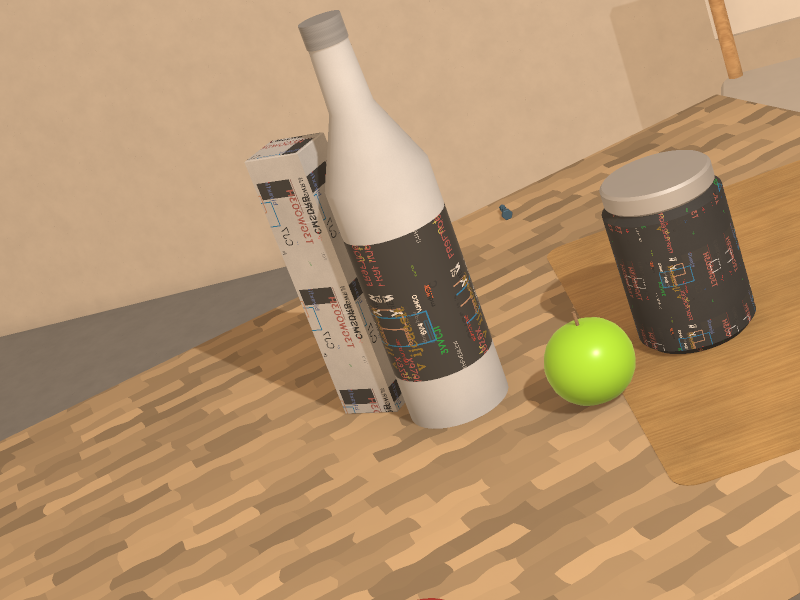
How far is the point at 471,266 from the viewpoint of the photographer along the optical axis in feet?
4.378

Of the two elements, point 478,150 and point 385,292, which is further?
point 478,150

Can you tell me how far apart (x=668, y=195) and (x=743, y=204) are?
27.5 cm

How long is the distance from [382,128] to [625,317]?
0.848 feet

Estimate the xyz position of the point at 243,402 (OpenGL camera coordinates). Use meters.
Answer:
(-0.129, -0.085, -1.235)

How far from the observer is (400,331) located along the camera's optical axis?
104.9 centimetres

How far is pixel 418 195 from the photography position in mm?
1015

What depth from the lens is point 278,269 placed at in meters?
4.161

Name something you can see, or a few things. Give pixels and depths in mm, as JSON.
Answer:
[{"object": "box", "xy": [323, 271], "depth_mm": 1088}, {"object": "jar", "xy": [677, 252], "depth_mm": 1013}]

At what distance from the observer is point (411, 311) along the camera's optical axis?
40.88 inches

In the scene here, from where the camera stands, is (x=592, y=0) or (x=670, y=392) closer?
(x=670, y=392)

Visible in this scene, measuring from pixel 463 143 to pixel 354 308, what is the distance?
9.334ft

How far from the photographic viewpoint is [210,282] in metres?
4.232

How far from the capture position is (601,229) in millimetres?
1310

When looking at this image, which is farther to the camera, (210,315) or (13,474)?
(210,315)

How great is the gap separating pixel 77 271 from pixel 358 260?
11.099 ft

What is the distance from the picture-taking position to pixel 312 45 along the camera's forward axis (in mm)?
990

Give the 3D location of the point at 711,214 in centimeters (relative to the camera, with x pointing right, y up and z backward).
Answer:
(21.1, 5.8, -101.3)
